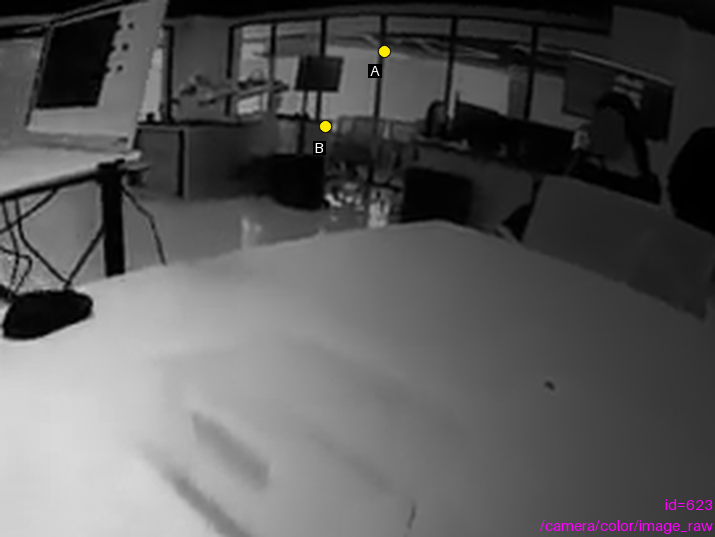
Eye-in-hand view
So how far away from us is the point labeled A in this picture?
570 centimeters

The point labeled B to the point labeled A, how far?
122 centimeters

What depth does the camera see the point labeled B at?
528 centimeters

